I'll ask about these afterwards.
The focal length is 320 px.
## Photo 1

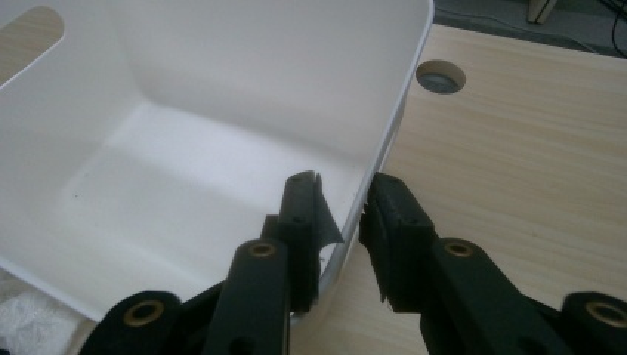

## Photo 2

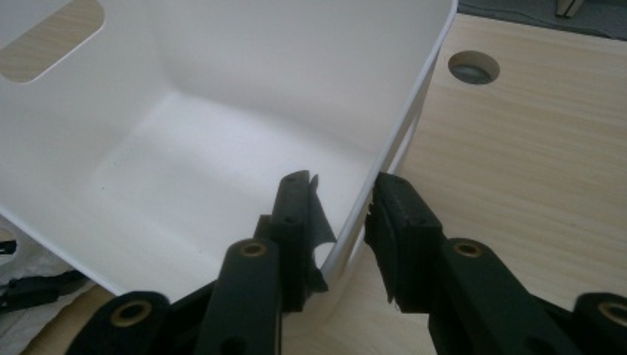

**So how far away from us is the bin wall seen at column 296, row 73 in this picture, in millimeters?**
Approx. 251 millimetres

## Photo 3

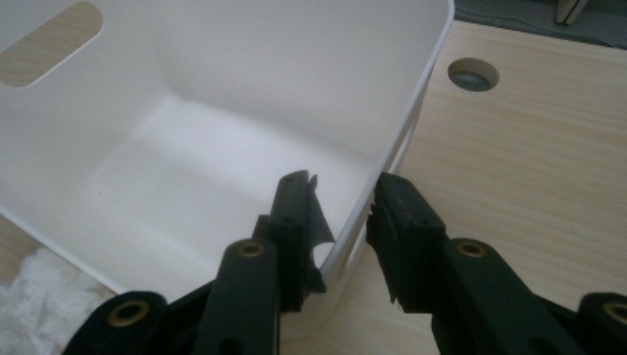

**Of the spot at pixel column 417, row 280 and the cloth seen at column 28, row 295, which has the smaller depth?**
The spot at pixel column 417, row 280

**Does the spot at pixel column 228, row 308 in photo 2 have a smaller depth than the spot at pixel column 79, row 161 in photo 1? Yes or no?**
Yes

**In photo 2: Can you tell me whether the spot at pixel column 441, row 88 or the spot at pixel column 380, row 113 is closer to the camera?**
The spot at pixel column 380, row 113

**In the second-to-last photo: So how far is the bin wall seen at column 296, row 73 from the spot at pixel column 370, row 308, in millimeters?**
Approx. 181 millimetres

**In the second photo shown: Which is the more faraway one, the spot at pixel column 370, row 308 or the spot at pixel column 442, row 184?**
The spot at pixel column 442, row 184

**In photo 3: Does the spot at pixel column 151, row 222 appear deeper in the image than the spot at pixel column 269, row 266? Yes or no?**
Yes

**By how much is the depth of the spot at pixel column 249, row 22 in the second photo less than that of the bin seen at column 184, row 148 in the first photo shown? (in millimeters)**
37 millimetres

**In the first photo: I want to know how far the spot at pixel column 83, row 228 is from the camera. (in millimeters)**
Approx. 245 millimetres

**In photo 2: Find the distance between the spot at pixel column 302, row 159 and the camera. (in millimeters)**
Approx. 267 millimetres

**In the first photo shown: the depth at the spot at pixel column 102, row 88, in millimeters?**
Approx. 264 millimetres

